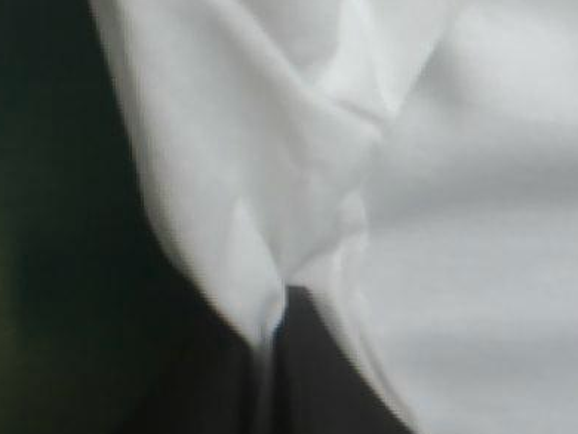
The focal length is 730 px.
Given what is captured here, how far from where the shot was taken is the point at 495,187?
5.15 inches

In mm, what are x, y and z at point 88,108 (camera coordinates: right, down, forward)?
(-35, -19, 125)

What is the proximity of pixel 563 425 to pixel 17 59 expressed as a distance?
0.116 m

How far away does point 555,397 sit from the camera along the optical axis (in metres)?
0.138

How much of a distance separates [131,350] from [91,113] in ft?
0.142

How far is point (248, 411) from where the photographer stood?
0.099 metres

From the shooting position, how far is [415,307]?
133mm

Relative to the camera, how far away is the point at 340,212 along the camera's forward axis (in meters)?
0.129

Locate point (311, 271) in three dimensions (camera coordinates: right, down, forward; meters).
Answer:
(0.004, 0.009, 0.127)

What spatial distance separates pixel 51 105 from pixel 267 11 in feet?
0.135

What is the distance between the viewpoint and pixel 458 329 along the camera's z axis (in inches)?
5.26

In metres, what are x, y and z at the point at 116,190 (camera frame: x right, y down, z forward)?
(-0.030, -0.005, 0.128)

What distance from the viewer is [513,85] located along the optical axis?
0.414 ft

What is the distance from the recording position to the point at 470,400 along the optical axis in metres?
0.137

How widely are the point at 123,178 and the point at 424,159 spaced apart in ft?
0.173

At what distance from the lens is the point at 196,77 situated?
0.406ft

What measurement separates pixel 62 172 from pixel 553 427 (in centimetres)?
9.8

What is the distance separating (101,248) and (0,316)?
0.022 metres
